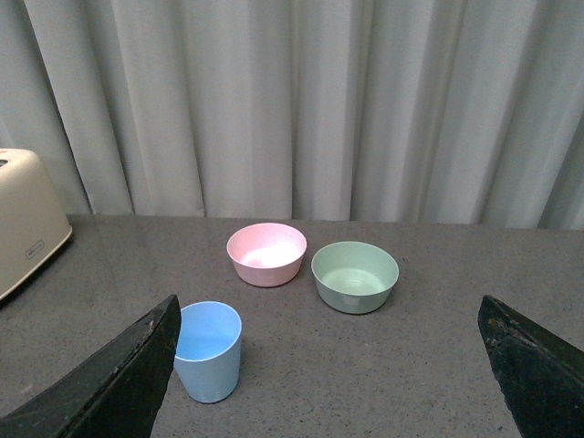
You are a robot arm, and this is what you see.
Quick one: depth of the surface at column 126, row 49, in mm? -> 538 mm.
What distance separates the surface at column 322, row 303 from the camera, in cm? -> 50.1 cm.
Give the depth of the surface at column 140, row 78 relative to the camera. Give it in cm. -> 56.3 cm.
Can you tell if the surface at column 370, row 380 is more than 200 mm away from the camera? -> Yes.
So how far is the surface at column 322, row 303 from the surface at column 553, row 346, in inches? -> 17.0 in.
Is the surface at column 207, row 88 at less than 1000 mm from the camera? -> Yes.
